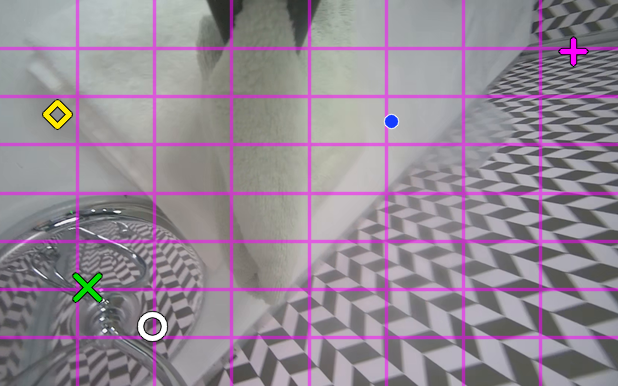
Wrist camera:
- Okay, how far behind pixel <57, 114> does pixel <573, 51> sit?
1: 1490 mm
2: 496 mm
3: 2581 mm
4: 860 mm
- 2
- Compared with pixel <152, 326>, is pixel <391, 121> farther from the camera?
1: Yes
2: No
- 1
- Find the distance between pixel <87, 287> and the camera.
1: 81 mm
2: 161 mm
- 2
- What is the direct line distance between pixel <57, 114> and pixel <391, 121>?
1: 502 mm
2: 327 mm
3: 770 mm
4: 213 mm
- 2
